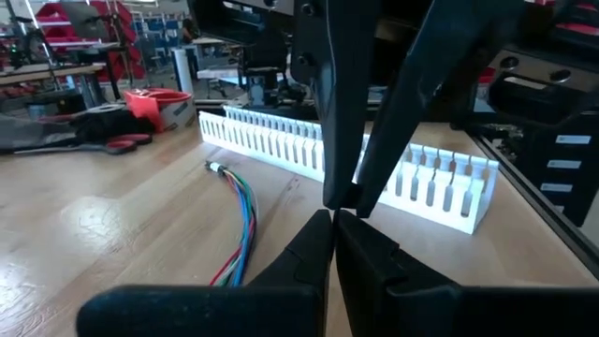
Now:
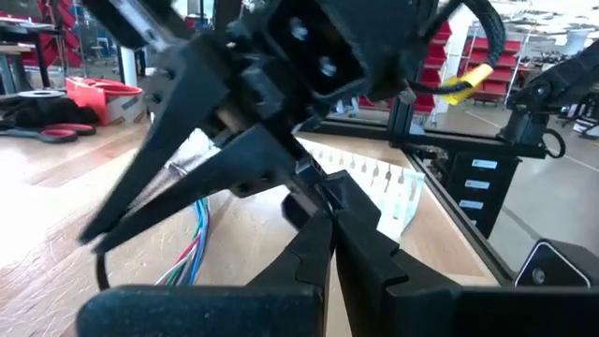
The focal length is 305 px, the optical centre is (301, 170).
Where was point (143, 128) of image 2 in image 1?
[194, 131]
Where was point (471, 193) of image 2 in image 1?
[556, 174]
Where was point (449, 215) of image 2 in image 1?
[531, 205]
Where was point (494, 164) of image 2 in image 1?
[586, 139]
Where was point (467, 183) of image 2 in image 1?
[550, 164]
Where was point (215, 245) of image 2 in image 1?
[265, 253]
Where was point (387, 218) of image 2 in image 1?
[454, 215]
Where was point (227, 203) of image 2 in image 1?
[277, 205]
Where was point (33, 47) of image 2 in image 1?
[104, 65]
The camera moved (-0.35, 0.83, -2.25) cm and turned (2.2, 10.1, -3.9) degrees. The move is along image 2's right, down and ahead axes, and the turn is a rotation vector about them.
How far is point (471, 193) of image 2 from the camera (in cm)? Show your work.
In image 1: (556, 174)
Lens distortion: small
With the camera's turn undone = (556, 174) rotated by (-2.2, -10.1, 3.9) degrees = (475, 198)
Disparity in y = 198 − 193 = 5 px, too small to triangulate
Depth by eye ≈ 60.3 cm
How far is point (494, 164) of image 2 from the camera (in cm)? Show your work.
In image 1: (586, 139)
Lens distortion: small
With the camera's turn undone = (586, 139) rotated by (-2.2, -10.1, 3.9) degrees = (499, 169)
Disparity in x = 499 − 494 = 5 px, too small to triangulate
Depth by eye ≈ 57.9 cm
